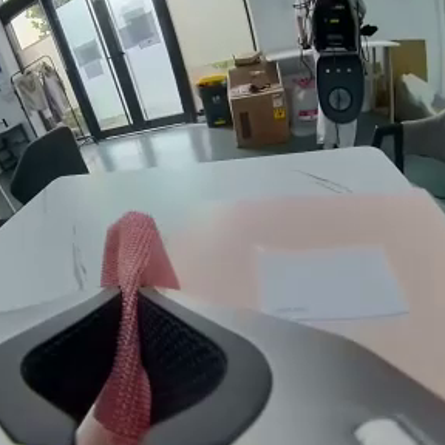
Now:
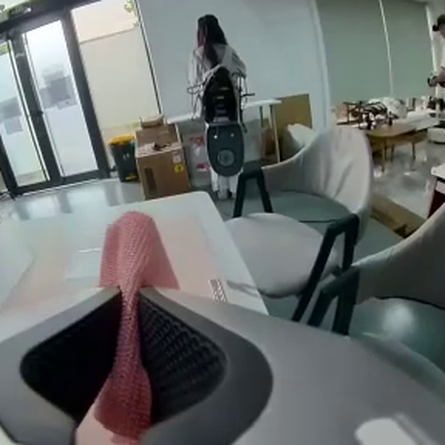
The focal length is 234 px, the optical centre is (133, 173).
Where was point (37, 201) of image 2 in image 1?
[120, 145]
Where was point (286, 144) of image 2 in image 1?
[401, 97]
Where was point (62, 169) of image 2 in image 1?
[146, 113]
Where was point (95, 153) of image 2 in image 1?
[180, 96]
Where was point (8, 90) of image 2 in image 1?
[86, 33]
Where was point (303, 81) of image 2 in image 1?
[418, 24]
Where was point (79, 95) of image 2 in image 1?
[162, 31]
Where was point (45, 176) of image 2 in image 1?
[128, 121]
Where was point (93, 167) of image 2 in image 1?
[179, 111]
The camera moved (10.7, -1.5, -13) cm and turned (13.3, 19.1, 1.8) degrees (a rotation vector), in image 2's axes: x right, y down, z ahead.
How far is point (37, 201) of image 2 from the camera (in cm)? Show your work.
Match in image 1: (120, 145)
Lens distortion: small
Corrected for the turn = (120, 145) rotated by (-13.3, -19.1, -1.8) degrees = (37, 202)
Shift in y = 202 - 201 = 1 px, too small to triangulate
Depth ≈ 309.9 cm
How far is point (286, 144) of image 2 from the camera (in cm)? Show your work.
Match in image 1: (401, 97)
Lens distortion: too large to triangulate
Depth ≈ 235.3 cm
